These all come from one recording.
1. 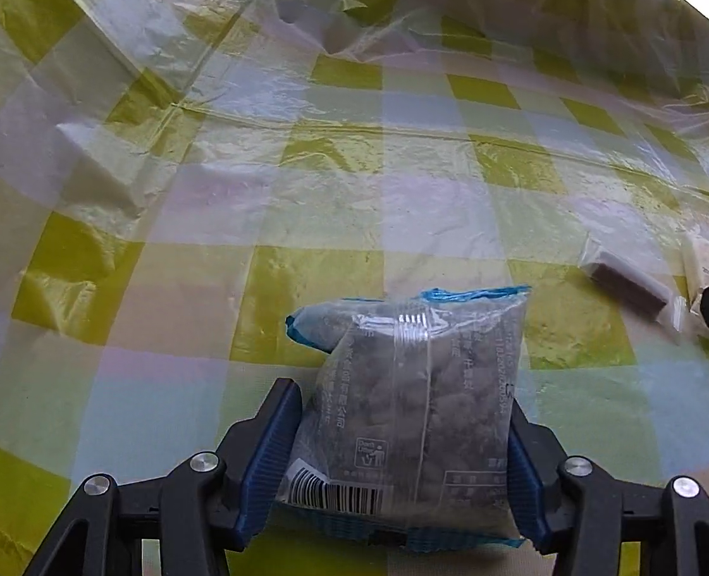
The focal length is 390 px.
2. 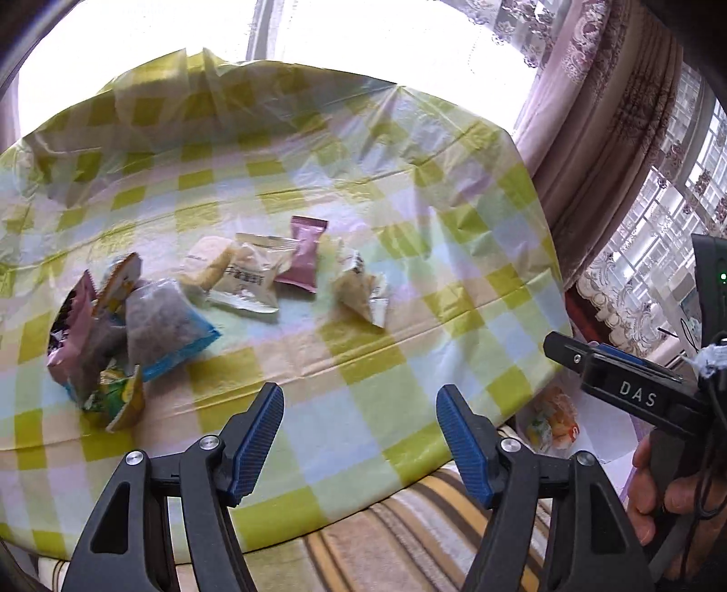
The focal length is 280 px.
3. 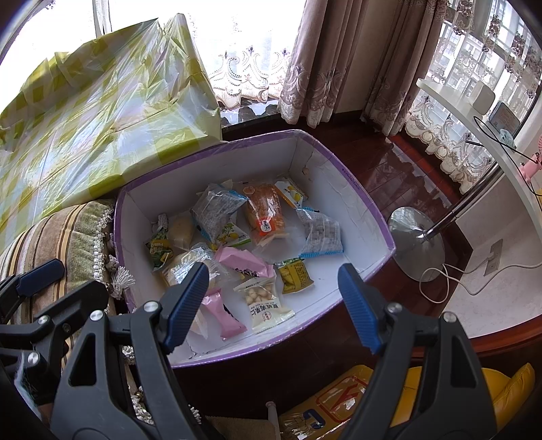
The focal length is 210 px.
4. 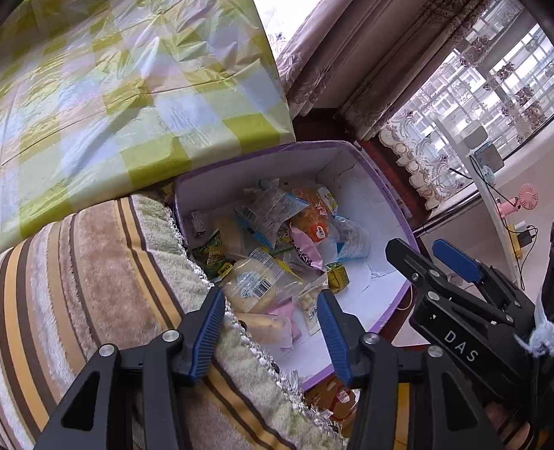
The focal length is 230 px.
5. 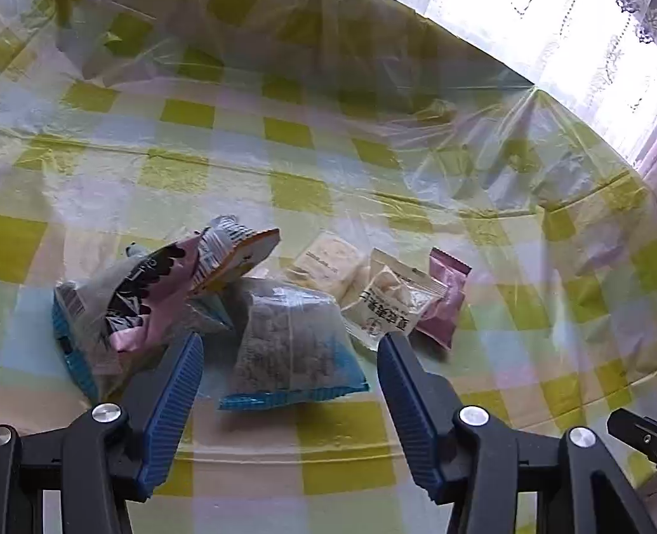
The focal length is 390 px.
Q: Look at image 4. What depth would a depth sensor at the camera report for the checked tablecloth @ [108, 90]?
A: 6.9 inches
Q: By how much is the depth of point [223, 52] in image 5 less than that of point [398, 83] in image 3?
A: 20.5 inches
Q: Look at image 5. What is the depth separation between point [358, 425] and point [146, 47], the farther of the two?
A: 6.4 inches
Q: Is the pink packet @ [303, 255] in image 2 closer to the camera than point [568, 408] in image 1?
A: no
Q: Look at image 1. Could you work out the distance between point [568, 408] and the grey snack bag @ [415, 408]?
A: 3.1 inches
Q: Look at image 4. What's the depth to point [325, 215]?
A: 13.8 inches
